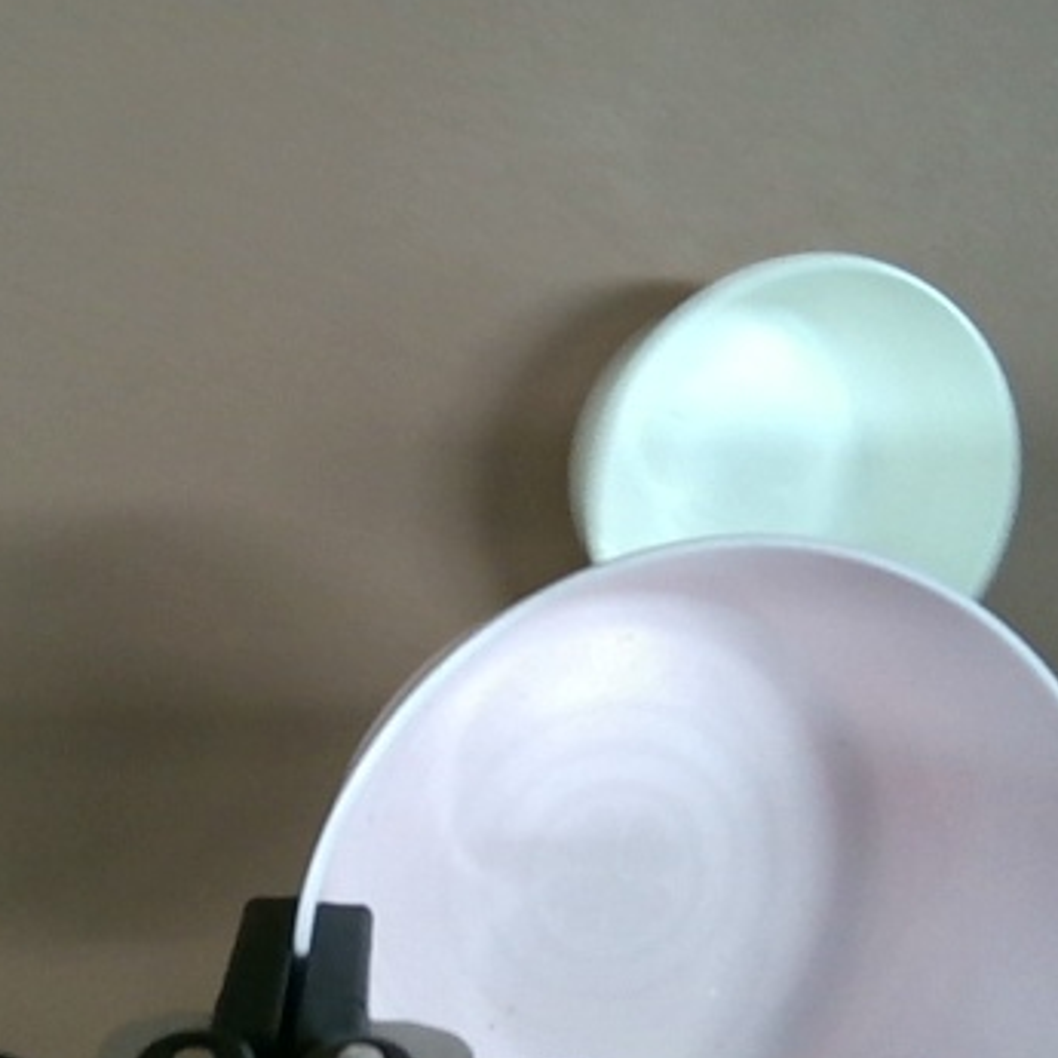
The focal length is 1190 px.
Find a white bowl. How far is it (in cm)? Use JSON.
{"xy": [801, 430], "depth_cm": 33.5}
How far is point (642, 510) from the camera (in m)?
0.331
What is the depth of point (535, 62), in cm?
30.5
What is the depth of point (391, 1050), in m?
0.122
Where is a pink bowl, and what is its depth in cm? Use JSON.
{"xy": [740, 881], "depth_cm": 19.6}
